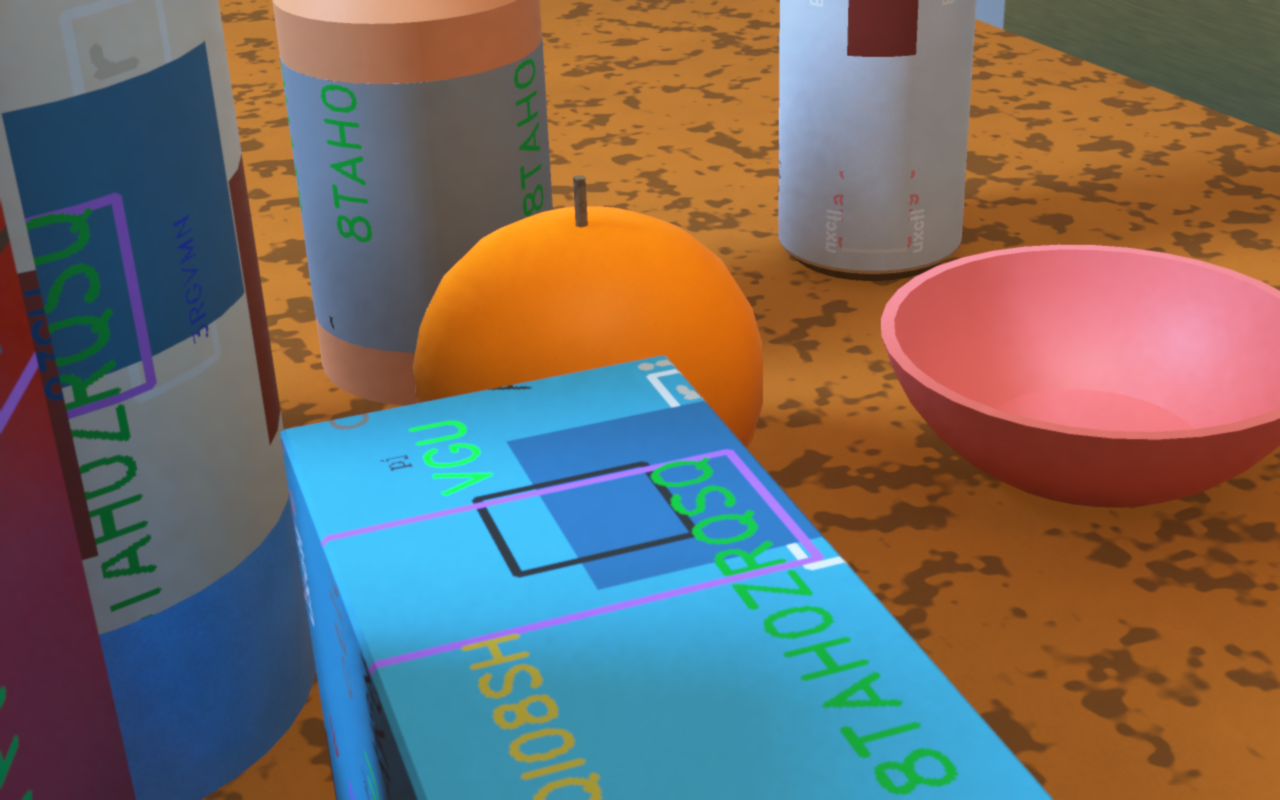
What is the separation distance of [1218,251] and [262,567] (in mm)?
311

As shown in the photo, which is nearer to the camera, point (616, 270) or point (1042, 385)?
point (616, 270)

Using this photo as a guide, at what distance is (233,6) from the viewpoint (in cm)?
76.3

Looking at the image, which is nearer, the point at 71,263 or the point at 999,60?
the point at 71,263

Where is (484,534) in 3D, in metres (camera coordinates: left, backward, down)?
(0.021, -0.223, 0.018)

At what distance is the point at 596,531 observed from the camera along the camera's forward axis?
0.731 ft

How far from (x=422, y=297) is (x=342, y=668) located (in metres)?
0.185

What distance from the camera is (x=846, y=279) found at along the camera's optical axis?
477mm

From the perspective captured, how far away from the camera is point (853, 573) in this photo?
8.35 inches

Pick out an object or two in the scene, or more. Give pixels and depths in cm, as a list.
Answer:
- bowl (1092, 369): 40.8 cm

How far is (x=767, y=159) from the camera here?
0.565m

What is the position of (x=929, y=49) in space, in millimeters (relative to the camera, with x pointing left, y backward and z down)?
(-76, -442, -92)

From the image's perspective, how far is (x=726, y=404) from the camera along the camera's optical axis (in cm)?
33.3

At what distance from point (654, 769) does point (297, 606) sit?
14.5 centimetres

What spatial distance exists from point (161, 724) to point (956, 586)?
0.516 ft

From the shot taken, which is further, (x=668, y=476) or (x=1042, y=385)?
(x=1042, y=385)

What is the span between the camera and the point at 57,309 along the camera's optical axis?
24.4 cm

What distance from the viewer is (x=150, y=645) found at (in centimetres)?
27.5
